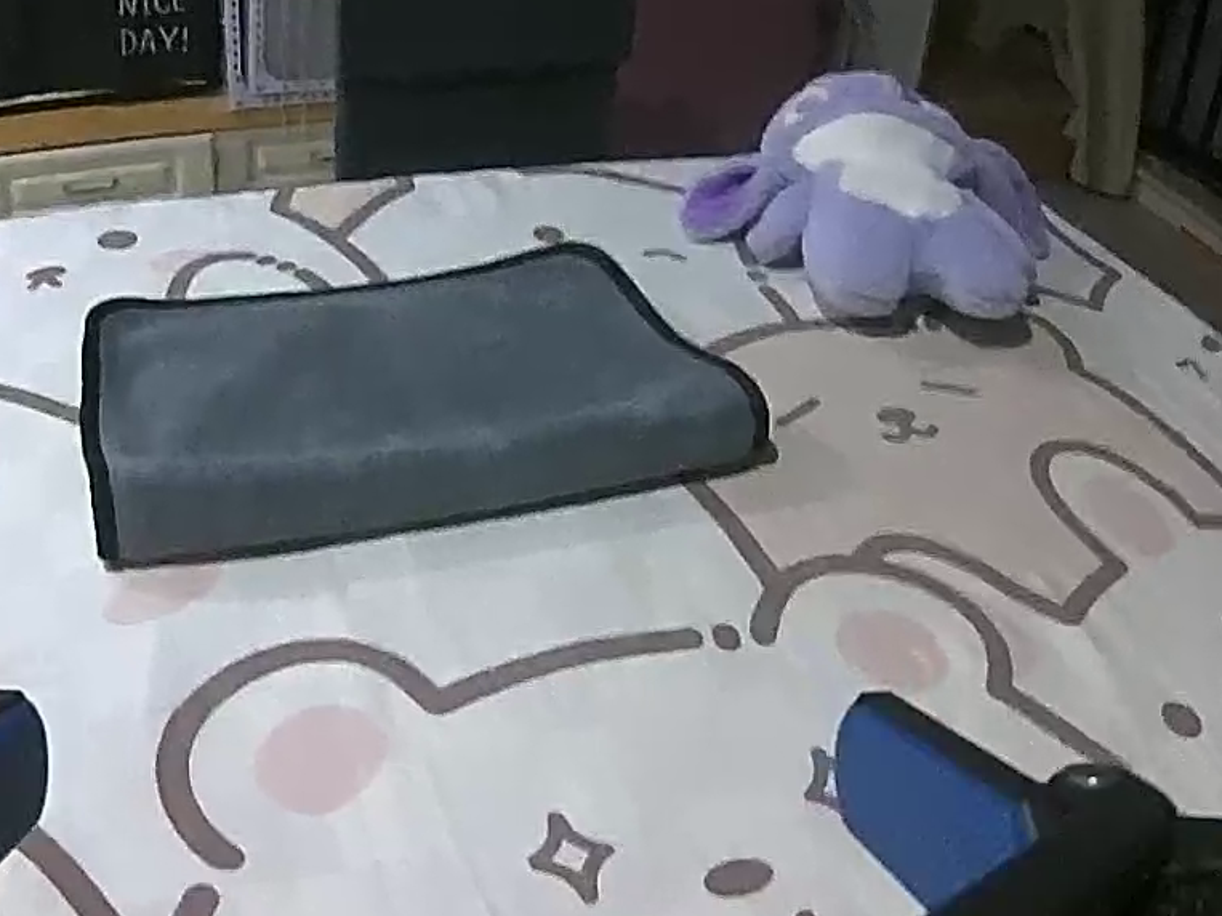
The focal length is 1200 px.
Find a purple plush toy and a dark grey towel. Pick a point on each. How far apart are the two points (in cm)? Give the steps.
Purple plush toy: pixel (865, 184), depth ≈ 67.7 cm
Dark grey towel: pixel (510, 386), depth ≈ 57.1 cm
Difference across the image ≈ 25.5 cm
Depth difference = 67.7 − 57.1 = 10.6 cm
Distance = √(difference across the image² + depth difference²) = √(25.5² + 10.6²) = 27.6 cm
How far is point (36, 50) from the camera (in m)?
2.131
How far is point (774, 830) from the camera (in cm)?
38.4
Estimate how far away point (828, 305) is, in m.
0.657
